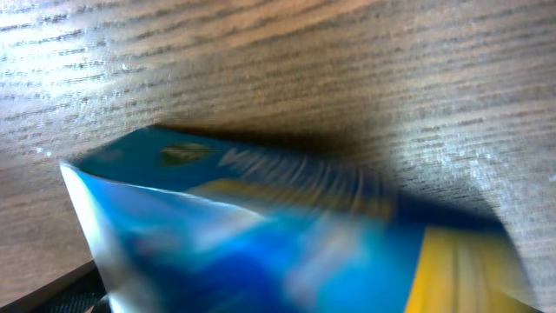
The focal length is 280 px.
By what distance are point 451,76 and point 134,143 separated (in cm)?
8.9

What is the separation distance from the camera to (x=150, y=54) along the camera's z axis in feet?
0.23

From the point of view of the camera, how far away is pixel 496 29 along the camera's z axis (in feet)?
0.23

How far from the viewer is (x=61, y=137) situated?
0.266 feet

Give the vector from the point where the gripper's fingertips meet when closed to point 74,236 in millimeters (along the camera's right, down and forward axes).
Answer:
(-70, -7, 2)

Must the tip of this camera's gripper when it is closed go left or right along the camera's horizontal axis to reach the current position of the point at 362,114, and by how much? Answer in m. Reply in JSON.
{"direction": "right", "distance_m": 0.024}

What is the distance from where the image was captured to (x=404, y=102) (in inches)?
3.00

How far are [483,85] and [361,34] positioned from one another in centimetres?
3.6

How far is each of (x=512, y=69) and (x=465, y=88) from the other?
12 millimetres

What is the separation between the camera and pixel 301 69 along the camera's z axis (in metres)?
0.07

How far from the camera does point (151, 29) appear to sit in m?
0.07

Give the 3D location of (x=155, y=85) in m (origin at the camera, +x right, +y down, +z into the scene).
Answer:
(-0.032, -0.019, 0.075)

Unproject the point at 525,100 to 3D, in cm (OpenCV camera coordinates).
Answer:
(6.8, -1.5, 7.6)

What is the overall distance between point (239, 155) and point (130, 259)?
4.0cm

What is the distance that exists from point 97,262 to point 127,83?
0.160 feet

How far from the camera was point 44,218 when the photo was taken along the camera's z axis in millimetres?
94

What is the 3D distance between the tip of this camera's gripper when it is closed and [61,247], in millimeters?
76

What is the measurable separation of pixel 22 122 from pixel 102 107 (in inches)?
0.97

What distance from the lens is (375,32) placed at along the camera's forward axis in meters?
0.07

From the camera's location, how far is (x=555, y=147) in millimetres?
82

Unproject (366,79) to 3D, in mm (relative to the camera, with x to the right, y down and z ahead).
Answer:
(24, -20, 74)
